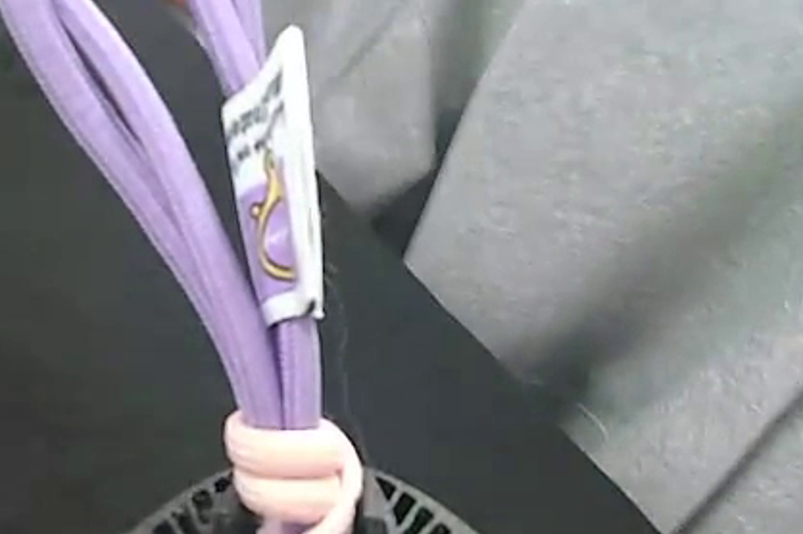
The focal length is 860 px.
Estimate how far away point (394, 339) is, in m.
0.499
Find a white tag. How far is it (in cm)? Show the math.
Position in the image: (267, 123)
Edges: (262, 69), (285, 317)
Span in the image = sqrt((285 - 262)**2 + (317 - 69)**2) = 249 px
Physical span ~ 3.1 cm
Distance from the camera = focal length * physical span / span in the image = 860 * 3.1 / 249 = 10.7 cm
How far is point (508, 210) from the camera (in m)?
0.570
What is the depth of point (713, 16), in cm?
45.6
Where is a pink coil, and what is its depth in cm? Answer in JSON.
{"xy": [294, 477], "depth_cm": 11.9}
